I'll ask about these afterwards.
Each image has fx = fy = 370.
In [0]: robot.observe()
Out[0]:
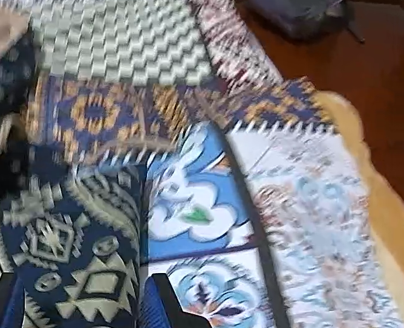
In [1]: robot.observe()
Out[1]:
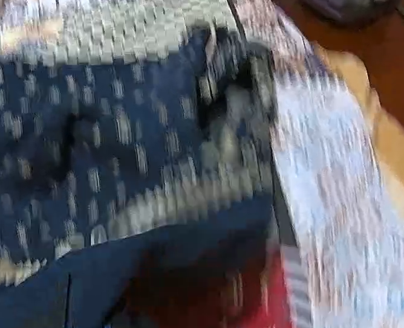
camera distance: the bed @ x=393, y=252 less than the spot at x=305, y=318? No.
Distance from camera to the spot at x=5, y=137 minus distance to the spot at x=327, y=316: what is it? The extra depth of the spot at x=5, y=137 over the spot at x=327, y=316 is 121 millimeters.
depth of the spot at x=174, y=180 The z-distance from the camera to the spot at x=174, y=180 is 223 millimeters.
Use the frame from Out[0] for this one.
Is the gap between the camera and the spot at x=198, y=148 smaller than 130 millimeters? No.
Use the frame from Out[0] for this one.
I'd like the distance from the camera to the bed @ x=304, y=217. Looking through the camera, the bed @ x=304, y=217 is about 212 millimeters away.
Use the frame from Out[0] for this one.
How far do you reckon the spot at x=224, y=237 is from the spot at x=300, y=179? The distance from the spot at x=224, y=237 to the spot at x=300, y=179 is 69 millimeters.
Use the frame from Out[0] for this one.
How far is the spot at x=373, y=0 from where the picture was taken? Measured from the camera, the spot at x=373, y=0 is 1707 millimeters away.
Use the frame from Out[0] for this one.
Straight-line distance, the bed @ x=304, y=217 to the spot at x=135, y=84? The straight-line distance between the bed @ x=304, y=217 and the spot at x=135, y=84 is 248 millimeters.
